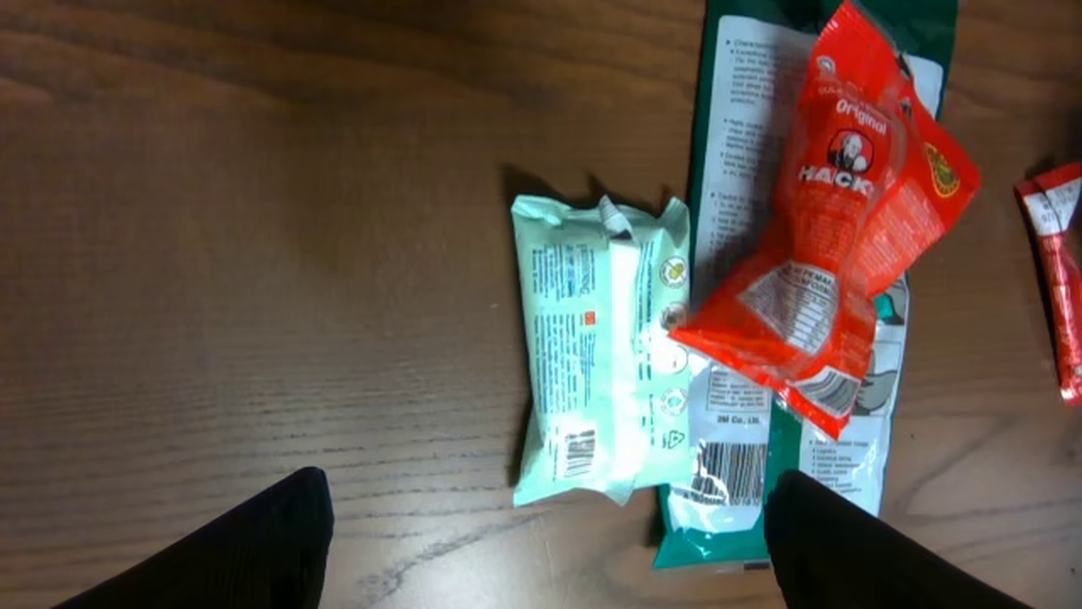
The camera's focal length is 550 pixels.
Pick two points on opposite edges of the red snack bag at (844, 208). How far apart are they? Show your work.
Physical span ≈ 14.6 cm
Endpoints: (750, 378), (912, 87)
Span in pixels = √((912 − 750)² + (378 − 87)²) = 333 px
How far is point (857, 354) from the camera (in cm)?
23.7
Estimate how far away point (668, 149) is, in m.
0.253
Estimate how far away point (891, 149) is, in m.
0.215
